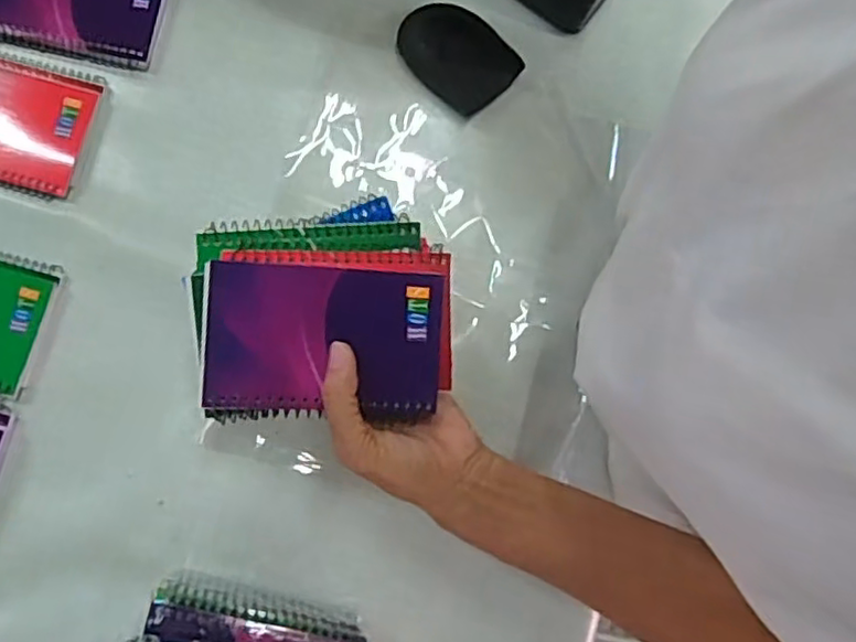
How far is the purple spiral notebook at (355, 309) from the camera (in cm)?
39.1
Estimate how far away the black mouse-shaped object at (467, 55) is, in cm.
52.1
